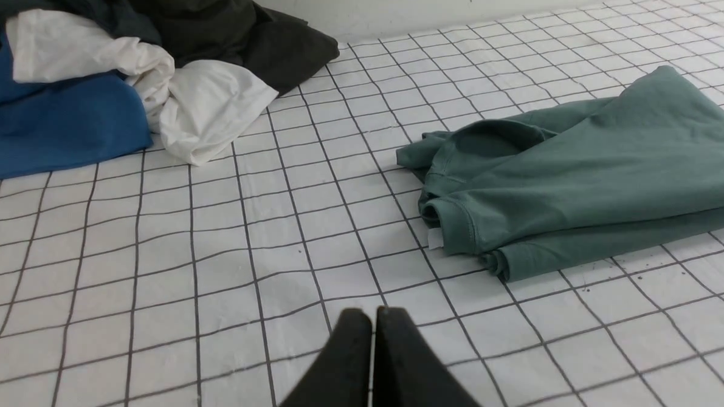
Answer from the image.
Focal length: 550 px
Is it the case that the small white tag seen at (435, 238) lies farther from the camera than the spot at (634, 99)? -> no
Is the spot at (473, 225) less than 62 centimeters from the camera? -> yes
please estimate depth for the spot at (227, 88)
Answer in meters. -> 0.636 meters
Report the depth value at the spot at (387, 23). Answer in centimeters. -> 82.9 centimeters
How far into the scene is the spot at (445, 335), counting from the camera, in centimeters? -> 39.7 centimeters
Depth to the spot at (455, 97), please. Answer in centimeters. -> 66.0 centimeters
